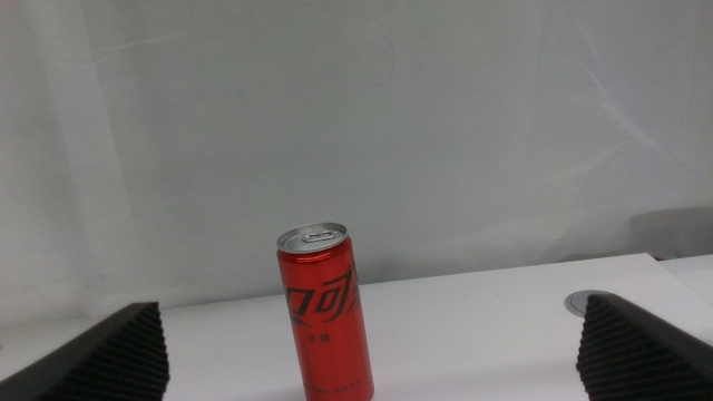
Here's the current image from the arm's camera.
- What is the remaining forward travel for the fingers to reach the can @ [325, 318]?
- Close to 20.9 centimeters.
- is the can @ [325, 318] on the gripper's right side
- No.
